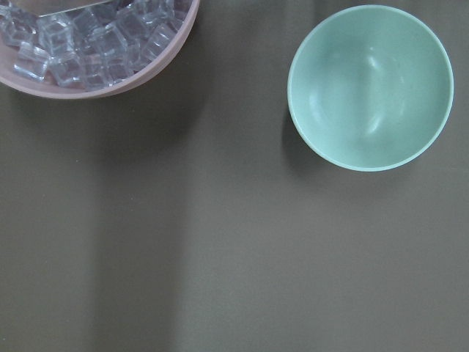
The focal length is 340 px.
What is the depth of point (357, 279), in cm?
34.1
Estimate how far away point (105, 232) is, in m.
0.343
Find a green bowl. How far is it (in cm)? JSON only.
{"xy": [371, 86], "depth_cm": 32.6}
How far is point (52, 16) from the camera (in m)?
0.268
